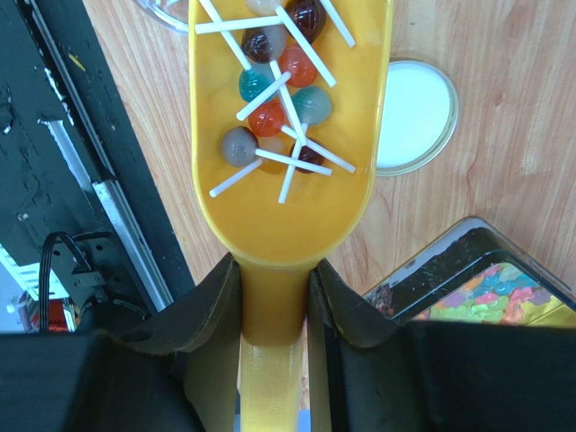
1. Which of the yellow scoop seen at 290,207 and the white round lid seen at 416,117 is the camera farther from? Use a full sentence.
Of the yellow scoop seen at 290,207 and the white round lid seen at 416,117, the more distant from the viewpoint is the white round lid.
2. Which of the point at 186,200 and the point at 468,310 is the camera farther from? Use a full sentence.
Of the point at 186,200 and the point at 468,310, the more distant from the viewpoint is the point at 468,310.
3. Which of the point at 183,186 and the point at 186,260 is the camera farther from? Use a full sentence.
Of the point at 183,186 and the point at 186,260, the more distant from the viewpoint is the point at 186,260.
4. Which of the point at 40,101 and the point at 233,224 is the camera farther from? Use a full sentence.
Of the point at 40,101 and the point at 233,224, the more distant from the viewpoint is the point at 40,101.
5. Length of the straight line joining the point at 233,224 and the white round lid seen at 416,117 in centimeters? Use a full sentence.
As the crow flies, the point at 233,224 to the white round lid seen at 416,117 is 20.8 cm.
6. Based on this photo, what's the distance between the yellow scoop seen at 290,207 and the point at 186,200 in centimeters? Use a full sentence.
The real-world distance between the yellow scoop seen at 290,207 and the point at 186,200 is approximately 21.4 cm.
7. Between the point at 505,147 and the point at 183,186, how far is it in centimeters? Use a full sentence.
The vector from the point at 183,186 to the point at 505,147 has a length of 25.1 cm.
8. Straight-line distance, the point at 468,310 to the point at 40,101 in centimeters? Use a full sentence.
The estimated distance from the point at 40,101 to the point at 468,310 is 41.3 cm.
